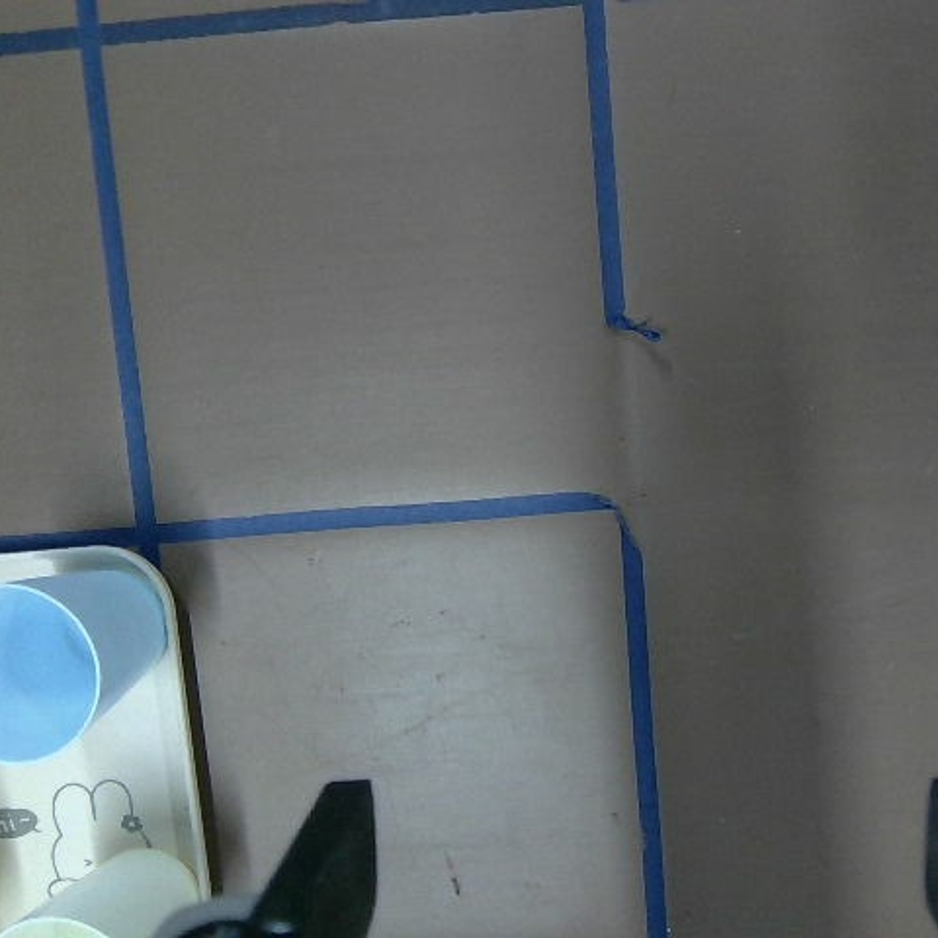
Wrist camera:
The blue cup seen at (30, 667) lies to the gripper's left.
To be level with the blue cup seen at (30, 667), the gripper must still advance 26 cm.
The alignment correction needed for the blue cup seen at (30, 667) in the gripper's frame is 28 cm left and 6 cm down.
